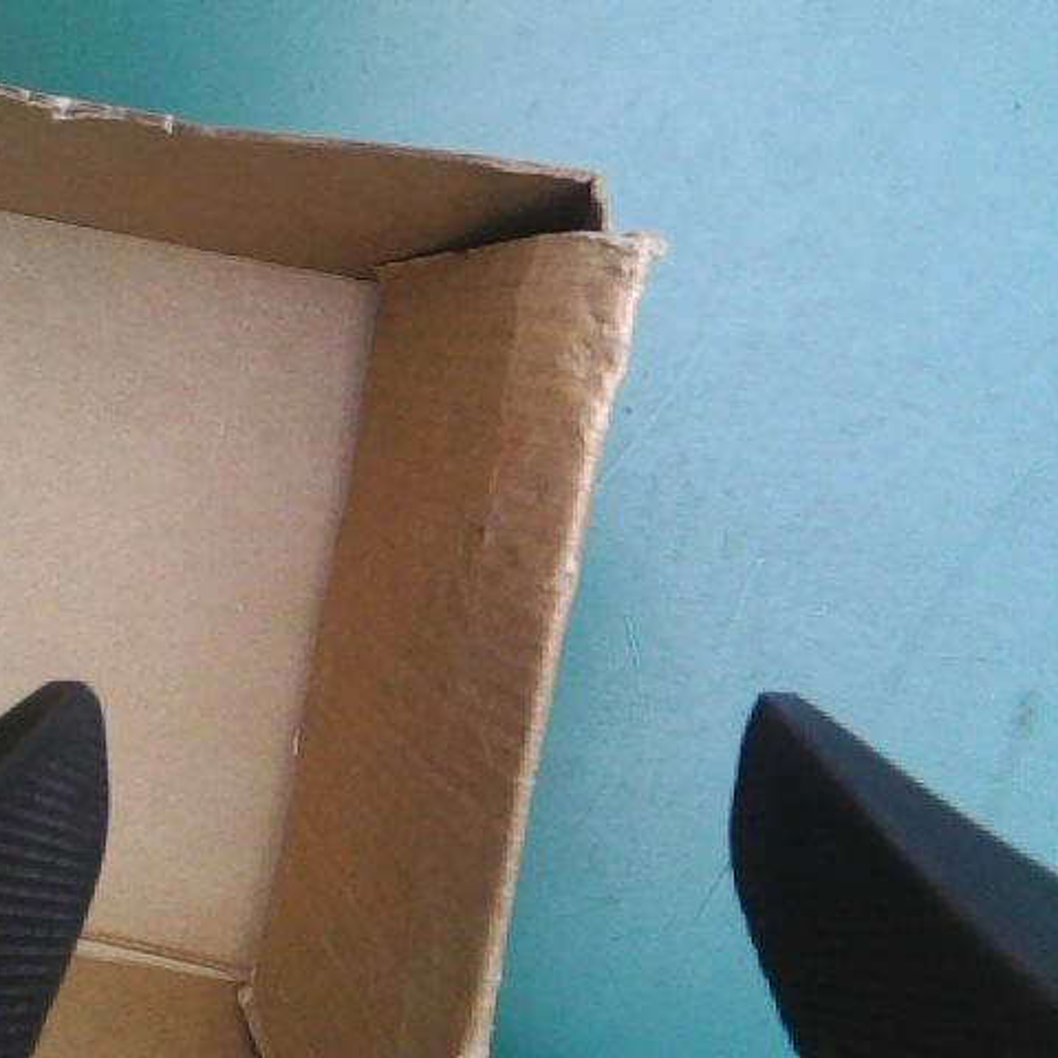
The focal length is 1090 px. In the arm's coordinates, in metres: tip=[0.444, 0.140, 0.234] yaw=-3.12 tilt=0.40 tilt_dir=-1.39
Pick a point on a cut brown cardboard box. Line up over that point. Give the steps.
Cut brown cardboard box: pixel (208, 424)
Going straight down, the gripper lands at: (452, 627)
Error right in the picture ~ -0.060 m
Error up in the picture ~ 0.048 m
Picture right, in the arm's axes = (cos(yaw), sin(yaw)) = (cos(-3.12), sin(-3.12)) = (-1.000, -0.022)
Picture up, in the arm's axes = (-sin(yaw), cos(yaw)) = (0.022, -1.000)
Move = error right * picture right + error up * picture up = -0.060 * (-1.000, -0.022) + 0.048 * (0.022, -1.000) = (0.061, -0.047) m
Target = tip + move = (0.444, 0.140) + (0.061, -0.047) = (0.505, 0.093) m
Length of the move = sqrt(0.061**2 + (-0.047)**2) = 0.077 m
Lined up before the move (within 0.02 m)? 0.077 >= 0.02, so no
